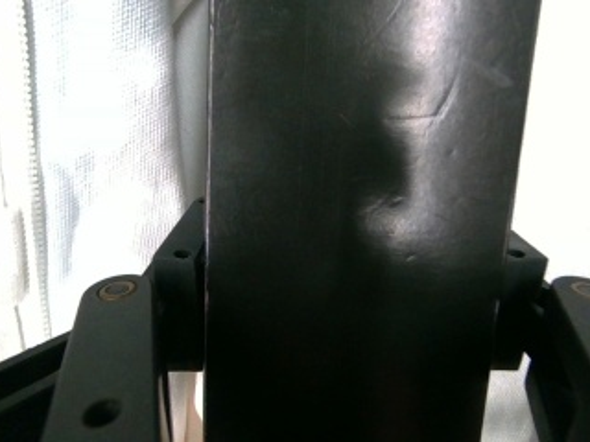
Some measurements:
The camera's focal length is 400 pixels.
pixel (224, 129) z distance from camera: 2.6 in
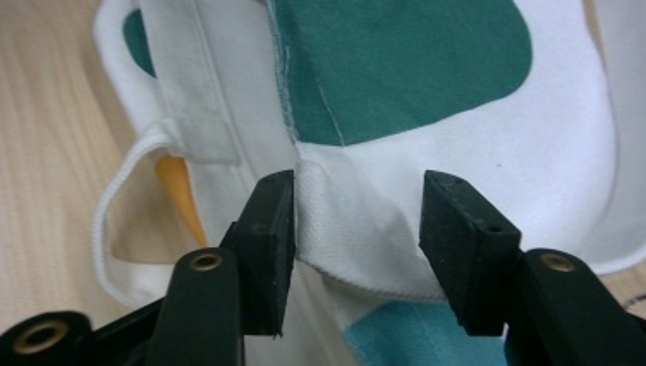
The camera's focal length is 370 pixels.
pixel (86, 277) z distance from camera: 6.1 in
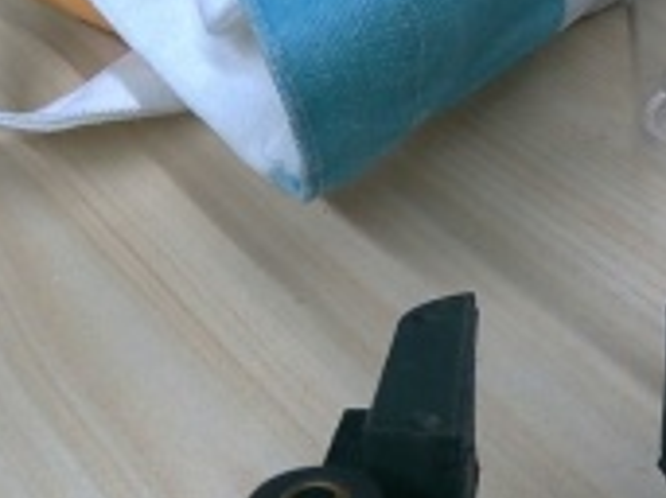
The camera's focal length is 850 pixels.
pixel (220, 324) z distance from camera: 7.2 in
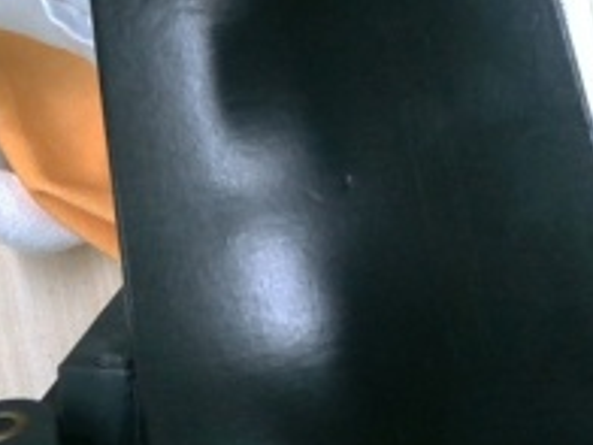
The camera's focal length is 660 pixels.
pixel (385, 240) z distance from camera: 2.7 in
